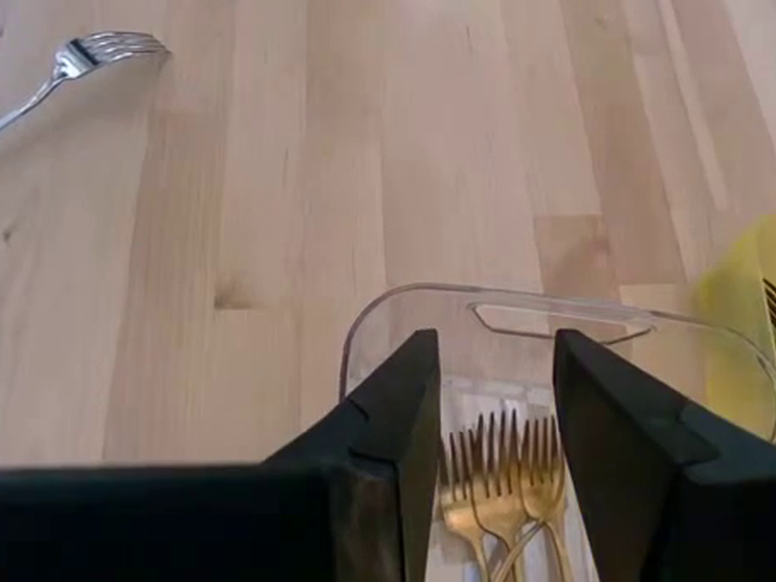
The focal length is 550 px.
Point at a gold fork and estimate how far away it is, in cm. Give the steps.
Position in the image: (542, 456)
Edges: (523, 502), (564, 499)
Apparent span = √((564 - 523)² + (502 - 499)²) = 41 px
Actual span ≈ 2.2 cm
Depth = focal length · actual span / apparent span = 550 · 2.2 / 41 = 29.5 cm
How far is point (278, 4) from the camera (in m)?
0.39
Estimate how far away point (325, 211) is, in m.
0.33
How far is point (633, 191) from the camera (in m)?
0.36
